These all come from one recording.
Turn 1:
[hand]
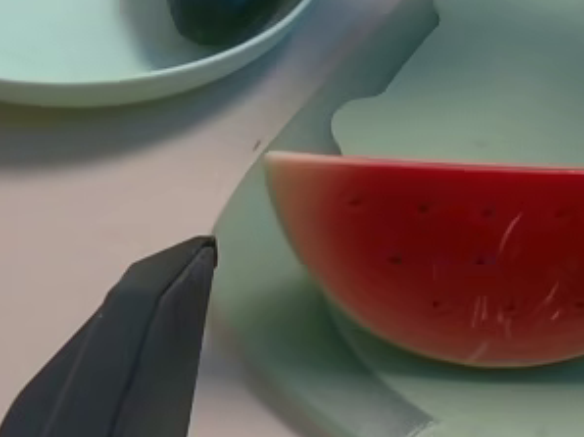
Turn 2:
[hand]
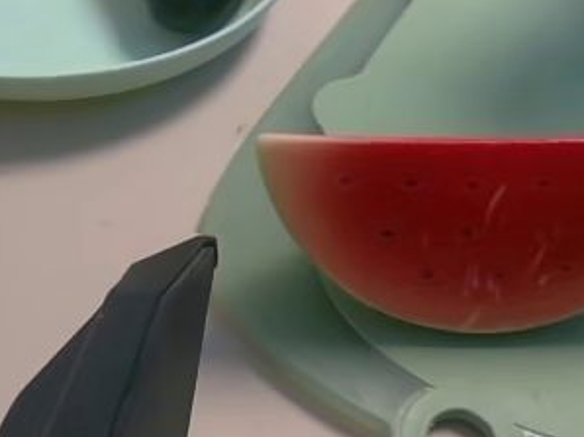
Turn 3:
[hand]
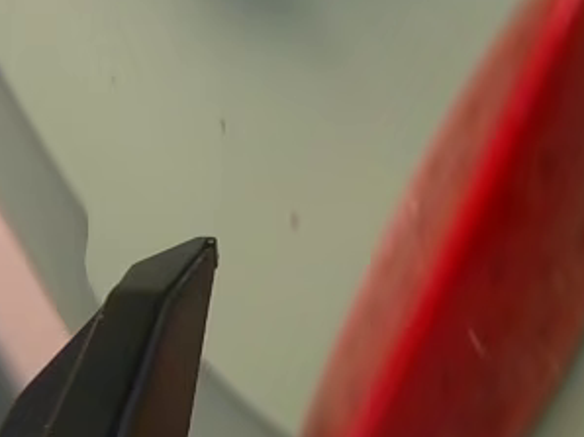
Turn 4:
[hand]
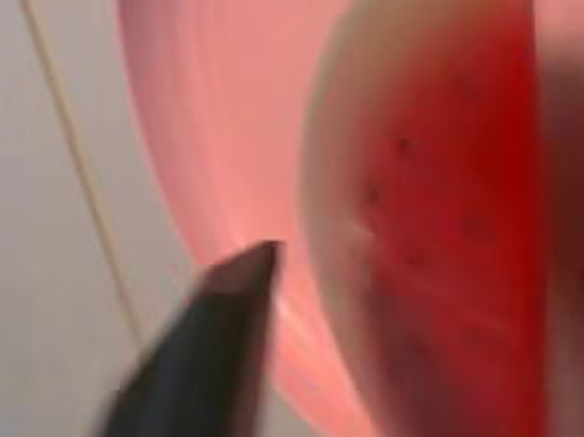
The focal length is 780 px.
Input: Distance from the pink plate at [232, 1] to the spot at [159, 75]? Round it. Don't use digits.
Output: Four centimetres.
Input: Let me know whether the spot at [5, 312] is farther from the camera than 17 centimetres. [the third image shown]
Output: Yes.
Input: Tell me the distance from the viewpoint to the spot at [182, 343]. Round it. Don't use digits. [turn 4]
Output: Ten centimetres.
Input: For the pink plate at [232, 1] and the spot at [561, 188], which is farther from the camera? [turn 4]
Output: The pink plate at [232, 1].
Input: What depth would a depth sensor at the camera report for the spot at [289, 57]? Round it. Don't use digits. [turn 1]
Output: Thirty-three centimetres.
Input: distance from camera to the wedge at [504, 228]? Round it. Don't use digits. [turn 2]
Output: Twenty centimetres.
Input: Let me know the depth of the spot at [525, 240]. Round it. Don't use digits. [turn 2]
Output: Twenty-one centimetres.
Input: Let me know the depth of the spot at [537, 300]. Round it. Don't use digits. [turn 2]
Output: Twenty-two centimetres.
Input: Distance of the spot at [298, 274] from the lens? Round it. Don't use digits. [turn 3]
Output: Twenty centimetres.
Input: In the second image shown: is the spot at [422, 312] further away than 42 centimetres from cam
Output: No.
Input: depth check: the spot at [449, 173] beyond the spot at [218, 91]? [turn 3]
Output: No.
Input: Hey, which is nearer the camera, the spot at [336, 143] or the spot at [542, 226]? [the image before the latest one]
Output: The spot at [542, 226].
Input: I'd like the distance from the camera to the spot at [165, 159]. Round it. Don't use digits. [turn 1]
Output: Twenty-nine centimetres.
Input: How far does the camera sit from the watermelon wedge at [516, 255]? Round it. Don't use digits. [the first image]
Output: Twenty centimetres.
